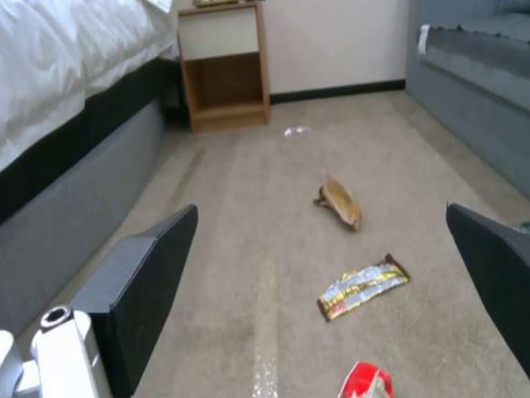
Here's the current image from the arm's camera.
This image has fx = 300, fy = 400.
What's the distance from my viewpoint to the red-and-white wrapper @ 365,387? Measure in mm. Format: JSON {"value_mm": 449}
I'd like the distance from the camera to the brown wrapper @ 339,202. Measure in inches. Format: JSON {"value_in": 33.6}
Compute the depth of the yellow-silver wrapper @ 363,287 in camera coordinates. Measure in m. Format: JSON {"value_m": 0.656}
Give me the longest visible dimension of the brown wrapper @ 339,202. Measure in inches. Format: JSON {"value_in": 6.0}
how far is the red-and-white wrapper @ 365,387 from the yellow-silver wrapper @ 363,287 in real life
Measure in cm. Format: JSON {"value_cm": 22.3}
